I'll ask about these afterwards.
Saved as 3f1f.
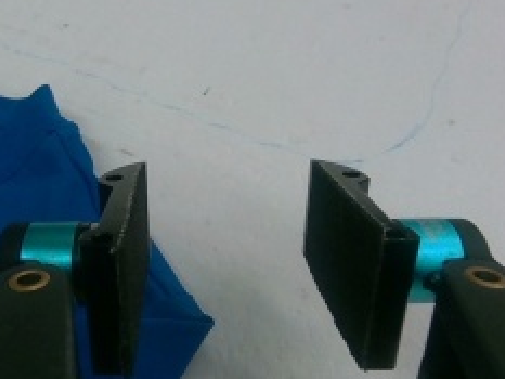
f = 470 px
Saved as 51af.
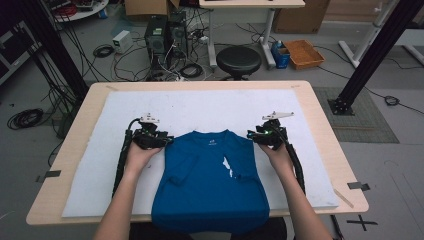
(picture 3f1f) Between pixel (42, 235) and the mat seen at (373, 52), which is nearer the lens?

pixel (42, 235)

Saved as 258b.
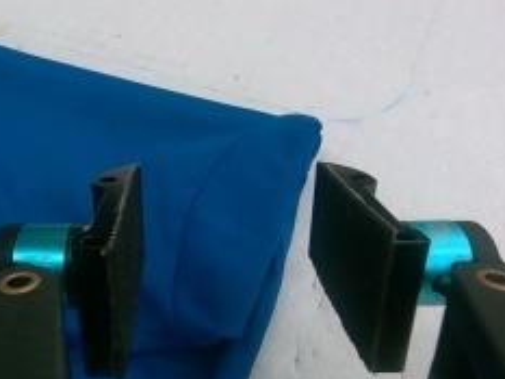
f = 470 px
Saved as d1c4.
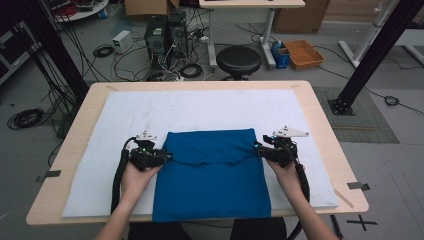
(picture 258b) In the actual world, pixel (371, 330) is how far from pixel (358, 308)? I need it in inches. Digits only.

0.2

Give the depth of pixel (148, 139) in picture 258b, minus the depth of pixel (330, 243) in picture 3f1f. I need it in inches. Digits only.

3.5

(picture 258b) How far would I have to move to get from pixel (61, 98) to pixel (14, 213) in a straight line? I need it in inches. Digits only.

2.4

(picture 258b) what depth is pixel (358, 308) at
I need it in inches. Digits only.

3.6

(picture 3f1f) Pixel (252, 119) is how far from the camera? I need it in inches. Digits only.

6.8

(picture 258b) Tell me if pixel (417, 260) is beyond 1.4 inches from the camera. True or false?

True.

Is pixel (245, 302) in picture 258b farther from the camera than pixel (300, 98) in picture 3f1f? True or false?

False.

